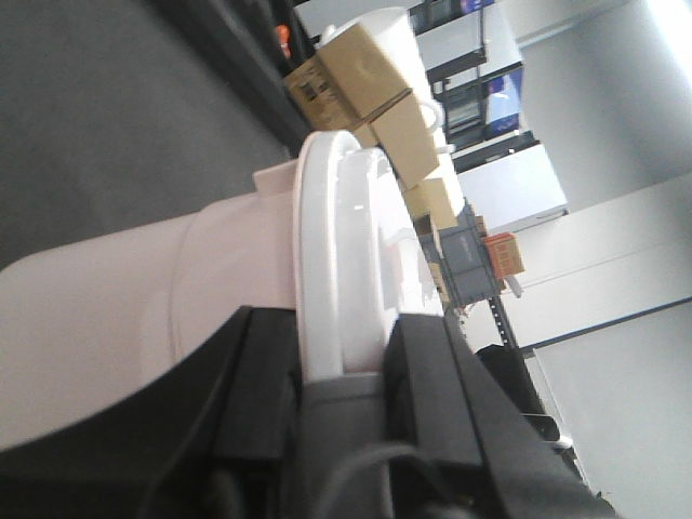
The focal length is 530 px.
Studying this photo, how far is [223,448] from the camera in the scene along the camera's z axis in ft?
0.258

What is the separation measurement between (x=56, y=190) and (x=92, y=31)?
0.267 metres

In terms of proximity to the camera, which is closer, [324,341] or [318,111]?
[324,341]

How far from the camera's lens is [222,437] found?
0.263 feet

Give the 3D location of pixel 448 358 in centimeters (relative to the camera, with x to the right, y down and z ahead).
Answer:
(2.1, 2.2, 9.7)

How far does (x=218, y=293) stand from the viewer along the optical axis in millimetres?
178

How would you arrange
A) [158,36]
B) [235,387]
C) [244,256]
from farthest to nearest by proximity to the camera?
[158,36], [244,256], [235,387]

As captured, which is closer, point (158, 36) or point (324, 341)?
point (324, 341)

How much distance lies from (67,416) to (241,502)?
150 mm

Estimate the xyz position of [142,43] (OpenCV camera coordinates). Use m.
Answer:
(-0.275, -0.277, 0.774)

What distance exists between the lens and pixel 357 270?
11.9 centimetres

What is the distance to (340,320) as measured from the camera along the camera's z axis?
110 mm

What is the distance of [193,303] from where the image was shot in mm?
185

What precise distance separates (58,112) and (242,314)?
0.494 m

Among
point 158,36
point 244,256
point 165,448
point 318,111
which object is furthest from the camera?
point 318,111

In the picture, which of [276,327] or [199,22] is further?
[199,22]

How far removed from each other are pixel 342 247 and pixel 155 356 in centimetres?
9.9

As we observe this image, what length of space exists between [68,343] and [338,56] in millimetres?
1086

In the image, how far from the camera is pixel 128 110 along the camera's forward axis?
2.167ft

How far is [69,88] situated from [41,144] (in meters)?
0.105

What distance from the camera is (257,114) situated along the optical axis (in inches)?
49.21

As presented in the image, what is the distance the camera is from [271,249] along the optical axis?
16.8 centimetres

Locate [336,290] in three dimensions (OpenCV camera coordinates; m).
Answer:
(0.001, 0.012, 0.114)
